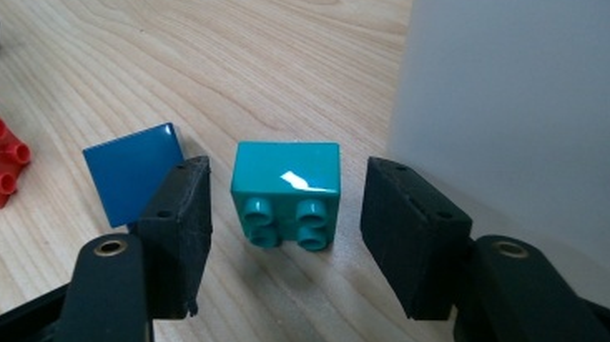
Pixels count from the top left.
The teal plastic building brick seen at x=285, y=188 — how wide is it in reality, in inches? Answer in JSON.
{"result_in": 1.2}
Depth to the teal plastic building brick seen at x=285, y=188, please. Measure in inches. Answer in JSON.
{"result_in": 4.1}
